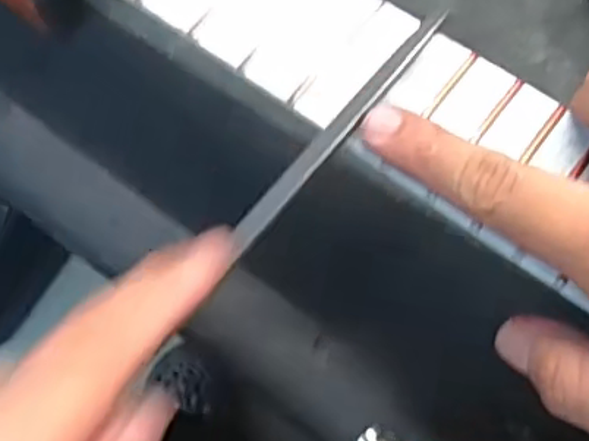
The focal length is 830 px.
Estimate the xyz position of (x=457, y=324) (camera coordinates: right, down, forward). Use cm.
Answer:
(6.0, 3.8, 29.6)

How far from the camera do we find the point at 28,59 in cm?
36.2

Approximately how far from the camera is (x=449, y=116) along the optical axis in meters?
0.27

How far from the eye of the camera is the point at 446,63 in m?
0.28

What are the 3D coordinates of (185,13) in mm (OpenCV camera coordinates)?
(-36, -71, 291)

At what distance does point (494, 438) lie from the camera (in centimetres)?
29.4

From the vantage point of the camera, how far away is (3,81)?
36.7 centimetres

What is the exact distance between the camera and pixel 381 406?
307mm

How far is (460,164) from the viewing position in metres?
0.23

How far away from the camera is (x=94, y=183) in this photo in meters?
0.35

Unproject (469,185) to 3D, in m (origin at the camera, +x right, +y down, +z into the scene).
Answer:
(0.050, -0.010, 0.232)

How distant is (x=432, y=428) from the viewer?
0.30 meters
